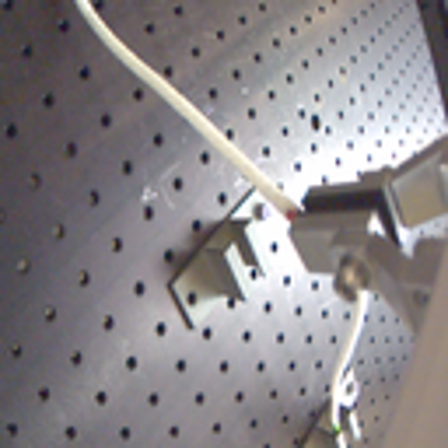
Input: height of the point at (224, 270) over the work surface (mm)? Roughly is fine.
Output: About 20 millimetres
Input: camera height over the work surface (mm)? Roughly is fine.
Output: About 206 millimetres
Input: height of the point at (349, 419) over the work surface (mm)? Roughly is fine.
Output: About 26 millimetres
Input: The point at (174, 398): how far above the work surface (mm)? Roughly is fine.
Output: About 0 millimetres
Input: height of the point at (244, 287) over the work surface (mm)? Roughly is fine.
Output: About 29 millimetres
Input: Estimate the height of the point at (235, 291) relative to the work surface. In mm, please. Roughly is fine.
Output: About 22 millimetres
